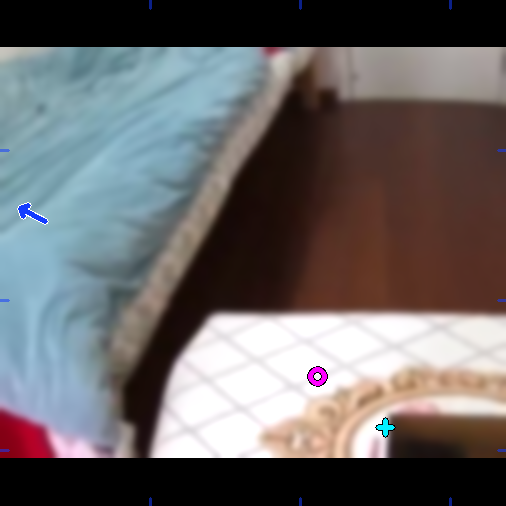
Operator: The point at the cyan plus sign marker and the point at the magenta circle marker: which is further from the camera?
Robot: the point at the magenta circle marker
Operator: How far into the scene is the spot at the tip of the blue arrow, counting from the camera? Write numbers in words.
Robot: eighty-four centimetres
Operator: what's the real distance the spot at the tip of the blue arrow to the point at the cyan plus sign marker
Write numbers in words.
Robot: seventy-nine centimetres
